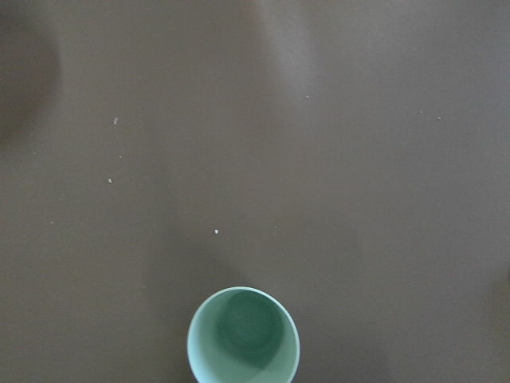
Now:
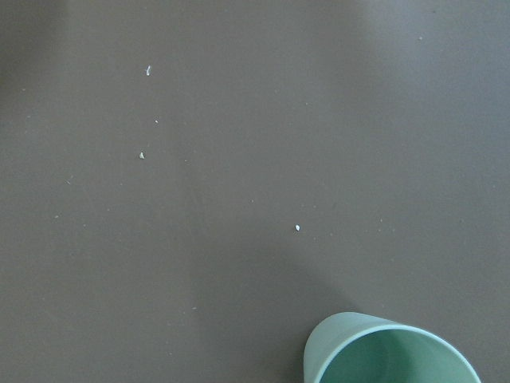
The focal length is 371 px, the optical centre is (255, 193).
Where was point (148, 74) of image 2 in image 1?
[115, 123]
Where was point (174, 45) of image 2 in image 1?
[135, 103]
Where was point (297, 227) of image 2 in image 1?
[216, 231]
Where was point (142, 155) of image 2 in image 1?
[110, 181]
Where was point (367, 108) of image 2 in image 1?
[268, 146]
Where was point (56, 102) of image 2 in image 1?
[53, 143]
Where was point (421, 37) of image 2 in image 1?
[309, 95]
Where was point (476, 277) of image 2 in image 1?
[341, 267]
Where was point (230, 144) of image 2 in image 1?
[171, 173]
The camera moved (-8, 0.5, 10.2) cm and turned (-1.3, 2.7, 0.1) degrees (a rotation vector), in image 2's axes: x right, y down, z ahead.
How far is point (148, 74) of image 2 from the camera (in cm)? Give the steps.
Same point in image 1: (115, 123)
Lens distortion: small
Corrected for the turn = (115, 123) rotated by (1.3, -2.7, -0.1) degrees = (94, 113)
Shift in x = 94 - 148 = -54 px
Pixels from centre = 94 - 255 = -161 px
Depth = (focal length * move right - pixels from centre * move ahead) / shift = (371 * (-8) - (-161) * 10.2) / (-54) = (-2968 - (-1642.2)) / (-54) = -1325.8 / (-54) = 24.6 cm
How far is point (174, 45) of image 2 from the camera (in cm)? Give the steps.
Same point in image 1: (135, 103)
Lens distortion: small
Corrected for the turn = (135, 103) rotated by (1.3, -2.7, -0.1) degrees = (114, 93)
Shift in x = 114 - 174 = -60 px
Pixels from centre = 114 - 255 = -141 px
Depth = (focal length * move right - pixels from centre * move ahead) / shift = (371 * (-8) - (-141) * 10.2) / (-60) = (-2968 - (-1438.2)) / (-60) = -1529.8 / (-60) = 25.5 cm
